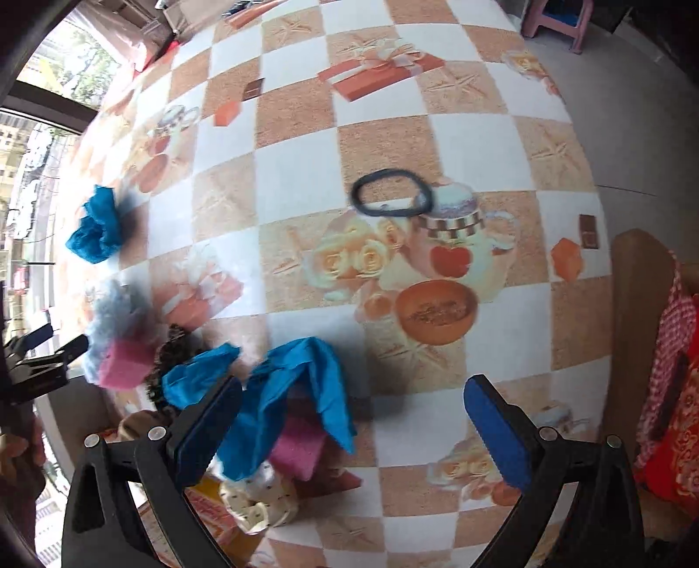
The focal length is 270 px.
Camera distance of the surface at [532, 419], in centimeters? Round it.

15 cm

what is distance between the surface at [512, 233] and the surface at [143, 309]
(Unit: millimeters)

323 mm

